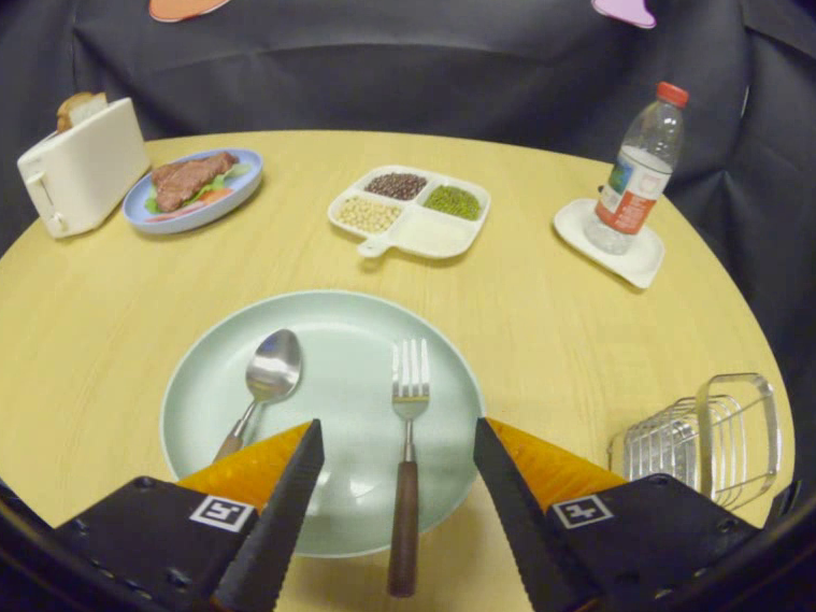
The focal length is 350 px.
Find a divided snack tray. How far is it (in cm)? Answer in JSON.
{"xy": [410, 210], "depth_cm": 36.8}
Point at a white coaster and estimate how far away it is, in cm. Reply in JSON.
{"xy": [612, 246], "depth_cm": 34.4}
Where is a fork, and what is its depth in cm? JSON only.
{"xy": [408, 465], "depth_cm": 16.9}
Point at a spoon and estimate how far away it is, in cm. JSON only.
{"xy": [265, 384], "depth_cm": 20.4}
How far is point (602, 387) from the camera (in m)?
0.23
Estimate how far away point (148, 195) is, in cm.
36.1
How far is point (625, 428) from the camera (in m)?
0.19
